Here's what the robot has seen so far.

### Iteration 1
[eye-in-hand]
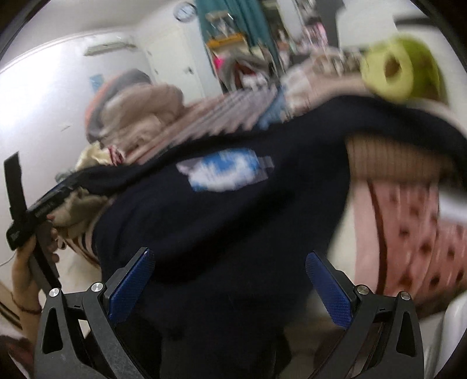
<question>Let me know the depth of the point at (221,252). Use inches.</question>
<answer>8.5</answer>
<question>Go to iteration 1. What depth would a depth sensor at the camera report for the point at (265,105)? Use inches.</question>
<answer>28.5</answer>
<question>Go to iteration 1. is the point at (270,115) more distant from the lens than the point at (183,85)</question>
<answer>No.</answer>

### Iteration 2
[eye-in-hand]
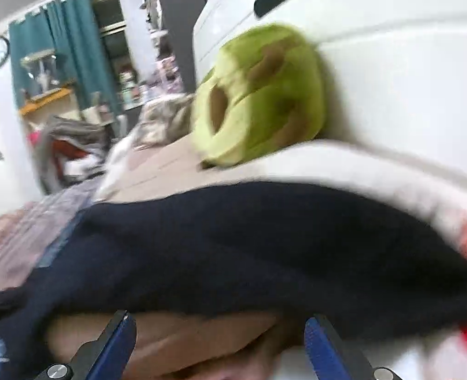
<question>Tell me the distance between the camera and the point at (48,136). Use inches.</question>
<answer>67.2</answer>
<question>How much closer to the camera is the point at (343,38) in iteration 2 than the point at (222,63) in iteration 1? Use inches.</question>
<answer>53.9</answer>
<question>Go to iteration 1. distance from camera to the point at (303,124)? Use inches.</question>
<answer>11.9</answer>
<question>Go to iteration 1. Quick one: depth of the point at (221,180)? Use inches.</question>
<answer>12.9</answer>
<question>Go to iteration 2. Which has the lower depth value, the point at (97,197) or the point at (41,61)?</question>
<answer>point at (97,197)</answer>
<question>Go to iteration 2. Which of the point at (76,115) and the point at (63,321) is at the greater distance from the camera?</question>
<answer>point at (76,115)</answer>
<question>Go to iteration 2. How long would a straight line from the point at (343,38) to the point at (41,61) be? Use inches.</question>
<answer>117.0</answer>
